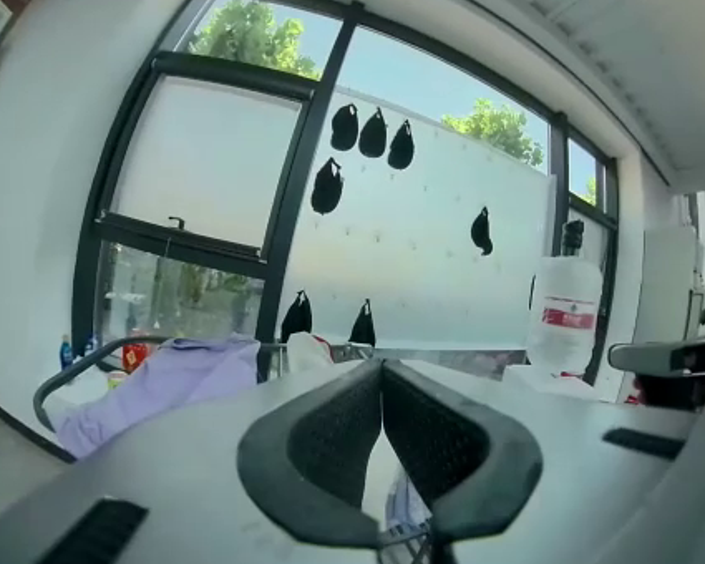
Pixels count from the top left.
Operator: Please tell me the depth of the point at (x=551, y=160) as seen from the camera. Measure in m.
Robot: 1.38 m
Operator: Can you tell how far the point at (x=541, y=121) is from the camera? Measure in m.
Robot: 1.36 m
Operator: please estimate depth for the point at (x=607, y=211)
Measure in m.
Robot: 1.57 m
